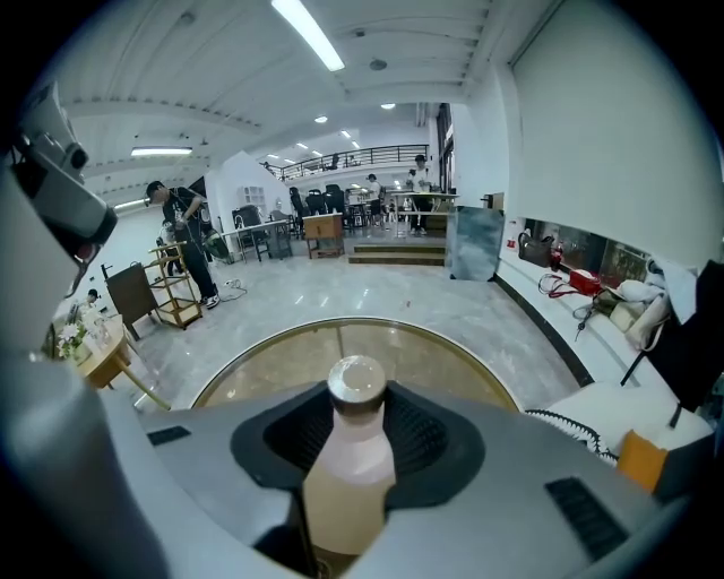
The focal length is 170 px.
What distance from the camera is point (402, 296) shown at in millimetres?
1505

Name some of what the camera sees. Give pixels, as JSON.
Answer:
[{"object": "small container", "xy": [348, 458]}]

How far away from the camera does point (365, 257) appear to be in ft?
8.233

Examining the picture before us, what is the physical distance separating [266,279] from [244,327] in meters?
1.180

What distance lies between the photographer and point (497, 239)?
4.856ft

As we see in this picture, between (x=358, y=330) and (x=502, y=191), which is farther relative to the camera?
(x=502, y=191)

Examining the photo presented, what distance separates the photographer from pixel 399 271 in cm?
208.9

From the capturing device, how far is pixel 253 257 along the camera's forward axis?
3769mm

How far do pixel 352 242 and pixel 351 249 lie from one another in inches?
5.10

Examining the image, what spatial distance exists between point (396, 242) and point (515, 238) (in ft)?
5.723

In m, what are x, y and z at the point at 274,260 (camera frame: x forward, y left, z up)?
(3.239, 1.794, 0.726)

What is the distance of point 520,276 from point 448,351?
150.3 cm

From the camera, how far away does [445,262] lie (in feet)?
7.038

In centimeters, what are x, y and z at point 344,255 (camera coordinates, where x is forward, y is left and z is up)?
(306.5, 32.1, 75.2)

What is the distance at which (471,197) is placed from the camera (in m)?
2.167

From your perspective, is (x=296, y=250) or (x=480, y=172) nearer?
(x=480, y=172)

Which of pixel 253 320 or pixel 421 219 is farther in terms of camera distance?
pixel 421 219

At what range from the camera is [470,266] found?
1.681 metres
